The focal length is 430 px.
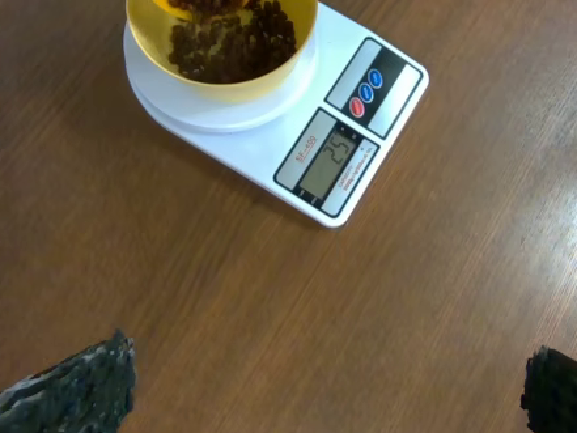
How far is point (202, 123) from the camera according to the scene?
0.311m

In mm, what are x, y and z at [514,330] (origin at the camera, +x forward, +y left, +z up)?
(304, -172, -87)

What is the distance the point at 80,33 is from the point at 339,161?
243 millimetres

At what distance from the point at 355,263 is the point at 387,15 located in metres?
0.220

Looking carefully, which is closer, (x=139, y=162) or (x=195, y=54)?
(x=195, y=54)

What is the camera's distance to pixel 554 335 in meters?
0.302

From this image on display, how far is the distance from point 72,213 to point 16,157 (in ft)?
0.213

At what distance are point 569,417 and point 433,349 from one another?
241 millimetres

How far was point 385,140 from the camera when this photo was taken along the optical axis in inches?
12.71

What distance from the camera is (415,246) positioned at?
32.1 centimetres

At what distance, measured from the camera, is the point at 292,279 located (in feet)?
1.050

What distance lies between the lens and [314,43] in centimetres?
32.2

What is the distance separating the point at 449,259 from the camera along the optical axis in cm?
31.7

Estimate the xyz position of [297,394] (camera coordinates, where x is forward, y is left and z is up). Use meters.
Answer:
(0.303, -0.007, -0.127)

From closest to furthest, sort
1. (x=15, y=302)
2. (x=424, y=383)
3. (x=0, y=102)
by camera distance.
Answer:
(x=424, y=383) < (x=15, y=302) < (x=0, y=102)

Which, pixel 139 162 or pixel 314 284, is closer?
pixel 314 284

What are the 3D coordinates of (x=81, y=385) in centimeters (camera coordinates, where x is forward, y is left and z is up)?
(8.1, 3.7, -3.1)

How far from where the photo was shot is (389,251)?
321 mm

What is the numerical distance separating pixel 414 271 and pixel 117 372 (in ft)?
0.853

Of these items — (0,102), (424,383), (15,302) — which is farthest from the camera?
(0,102)

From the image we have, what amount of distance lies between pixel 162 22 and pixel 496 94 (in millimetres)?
268

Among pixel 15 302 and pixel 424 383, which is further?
pixel 15 302

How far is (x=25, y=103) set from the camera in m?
0.360
